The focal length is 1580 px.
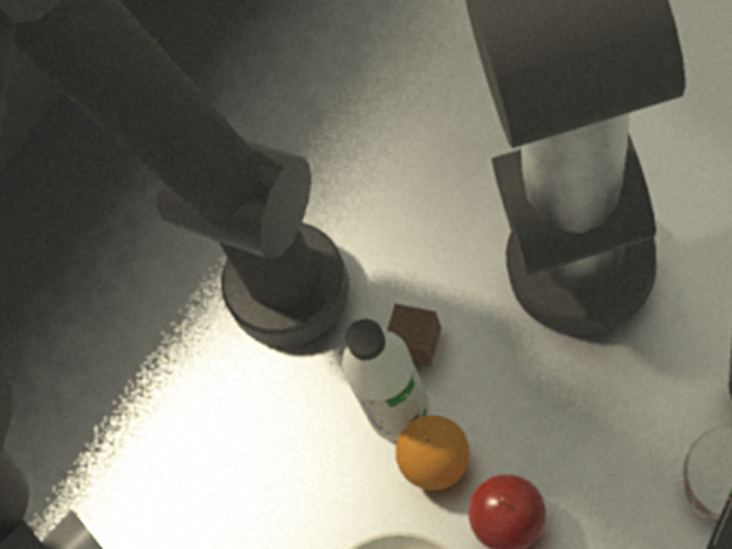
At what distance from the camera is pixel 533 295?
136.3cm

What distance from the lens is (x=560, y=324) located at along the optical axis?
1361mm

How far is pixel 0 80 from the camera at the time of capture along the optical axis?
86.4 cm

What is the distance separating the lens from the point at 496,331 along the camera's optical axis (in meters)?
1.393

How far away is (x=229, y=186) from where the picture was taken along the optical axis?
118.7cm

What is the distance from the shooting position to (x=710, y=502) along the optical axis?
126.0 cm

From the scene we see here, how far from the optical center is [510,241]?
1389 mm

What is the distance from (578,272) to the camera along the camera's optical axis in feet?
4.340

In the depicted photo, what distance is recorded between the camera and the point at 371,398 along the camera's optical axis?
1.272 m

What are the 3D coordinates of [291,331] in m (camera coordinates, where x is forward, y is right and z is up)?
(1.393, -0.065, -0.050)
